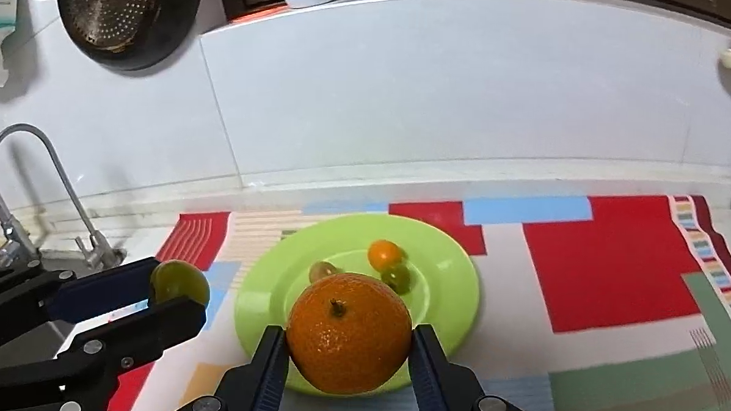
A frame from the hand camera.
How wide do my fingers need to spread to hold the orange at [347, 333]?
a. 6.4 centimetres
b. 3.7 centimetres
b
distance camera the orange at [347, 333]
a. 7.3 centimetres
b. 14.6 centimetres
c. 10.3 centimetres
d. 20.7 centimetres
c
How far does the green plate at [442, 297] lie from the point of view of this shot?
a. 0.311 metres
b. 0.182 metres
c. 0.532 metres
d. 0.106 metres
a
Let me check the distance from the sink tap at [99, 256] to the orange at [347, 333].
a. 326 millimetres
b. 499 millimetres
b
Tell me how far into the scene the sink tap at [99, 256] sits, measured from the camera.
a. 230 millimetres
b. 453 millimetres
b
